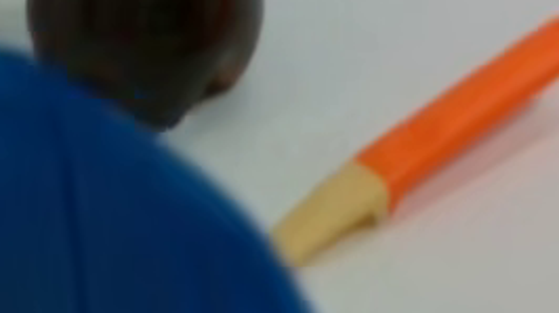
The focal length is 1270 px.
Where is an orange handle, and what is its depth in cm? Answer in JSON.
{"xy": [440, 131], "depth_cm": 30.6}
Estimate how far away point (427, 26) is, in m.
0.36
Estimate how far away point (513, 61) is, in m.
0.32
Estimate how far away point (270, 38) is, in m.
0.35
